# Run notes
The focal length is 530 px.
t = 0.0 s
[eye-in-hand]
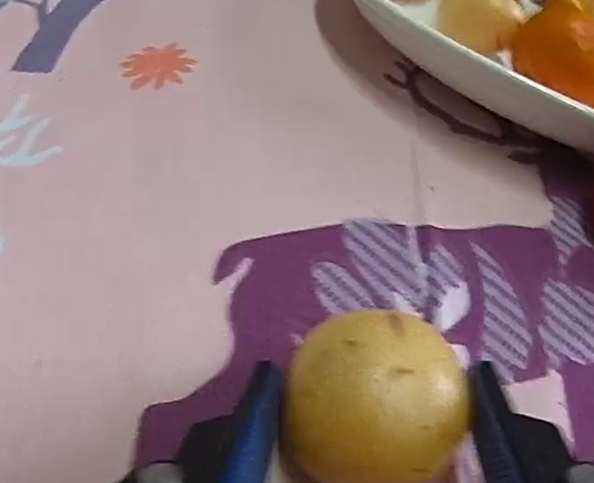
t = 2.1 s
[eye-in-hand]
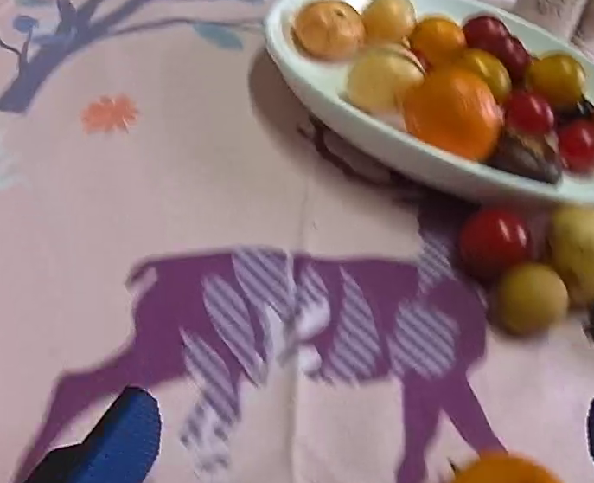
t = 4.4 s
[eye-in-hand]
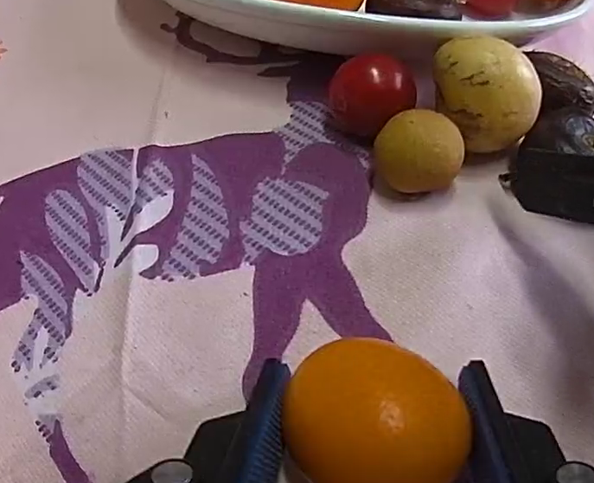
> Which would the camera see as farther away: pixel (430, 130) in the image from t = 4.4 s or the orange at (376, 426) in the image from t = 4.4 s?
Pixel (430, 130) in the image from t = 4.4 s, it's more distant.
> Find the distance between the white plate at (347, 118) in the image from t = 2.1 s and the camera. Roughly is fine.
About 22 cm from the camera.
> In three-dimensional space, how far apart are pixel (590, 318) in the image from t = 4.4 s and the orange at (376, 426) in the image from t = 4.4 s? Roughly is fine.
It comes to 9 cm.
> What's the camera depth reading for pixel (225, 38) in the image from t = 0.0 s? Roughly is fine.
I'd estimate 23 cm.
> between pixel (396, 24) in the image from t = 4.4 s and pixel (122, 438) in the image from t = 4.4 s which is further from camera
Pixel (396, 24) in the image from t = 4.4 s, I'd say.
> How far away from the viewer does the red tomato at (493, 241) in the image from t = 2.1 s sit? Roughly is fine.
It's roughly 20 cm from the lens.
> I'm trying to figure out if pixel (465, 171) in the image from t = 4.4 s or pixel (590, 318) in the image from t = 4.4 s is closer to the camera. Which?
Pixel (590, 318) in the image from t = 4.4 s.
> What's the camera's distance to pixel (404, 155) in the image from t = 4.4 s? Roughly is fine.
16 cm, roughly.
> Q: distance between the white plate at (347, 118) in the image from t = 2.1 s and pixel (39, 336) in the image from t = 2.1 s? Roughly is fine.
Close to 15 cm.
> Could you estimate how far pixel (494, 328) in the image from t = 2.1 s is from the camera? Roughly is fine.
20 cm or so.
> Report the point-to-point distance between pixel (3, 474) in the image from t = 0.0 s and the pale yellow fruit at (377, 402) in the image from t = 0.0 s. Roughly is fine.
About 9 cm.
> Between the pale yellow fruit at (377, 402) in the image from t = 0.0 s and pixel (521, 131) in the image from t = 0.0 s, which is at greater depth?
Pixel (521, 131) in the image from t = 0.0 s, I'd say.
